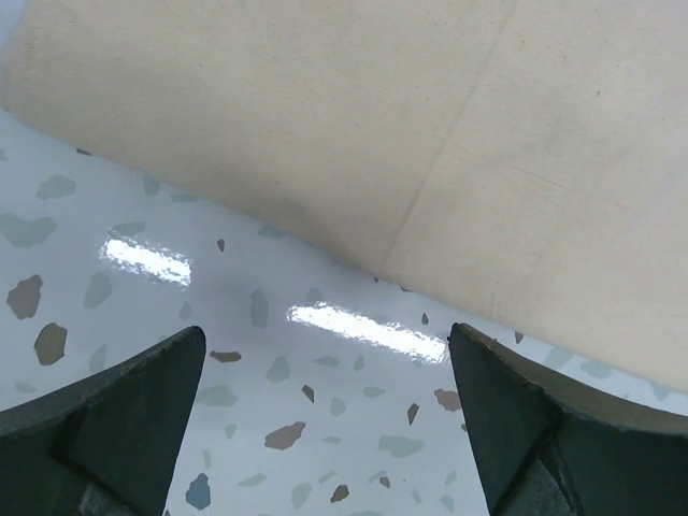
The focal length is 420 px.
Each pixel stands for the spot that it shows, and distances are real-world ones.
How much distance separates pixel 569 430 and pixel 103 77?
190mm

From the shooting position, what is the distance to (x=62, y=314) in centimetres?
18.1

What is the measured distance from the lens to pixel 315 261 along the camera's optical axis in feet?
0.64

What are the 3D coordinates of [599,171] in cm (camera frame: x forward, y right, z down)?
(20.3, 12.2, -4.4)

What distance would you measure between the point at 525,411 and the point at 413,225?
0.12 metres

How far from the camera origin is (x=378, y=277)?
200mm

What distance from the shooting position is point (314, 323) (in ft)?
0.66

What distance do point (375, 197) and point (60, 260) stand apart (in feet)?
0.45

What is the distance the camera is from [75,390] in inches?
3.51

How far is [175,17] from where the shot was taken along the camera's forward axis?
0.527ft

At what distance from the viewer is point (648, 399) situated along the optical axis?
0.812 ft

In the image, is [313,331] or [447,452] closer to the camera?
[313,331]

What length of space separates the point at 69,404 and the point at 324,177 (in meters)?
0.13

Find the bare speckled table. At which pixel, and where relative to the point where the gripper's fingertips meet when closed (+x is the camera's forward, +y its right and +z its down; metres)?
[65, 269], offset (0.028, -0.114, -0.021)

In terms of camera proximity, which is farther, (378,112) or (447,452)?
(447,452)

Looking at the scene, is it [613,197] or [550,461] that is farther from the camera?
[613,197]

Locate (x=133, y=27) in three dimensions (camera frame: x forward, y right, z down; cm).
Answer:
(15.9, -8.3, -9.0)

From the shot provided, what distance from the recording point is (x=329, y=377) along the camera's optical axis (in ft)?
0.69
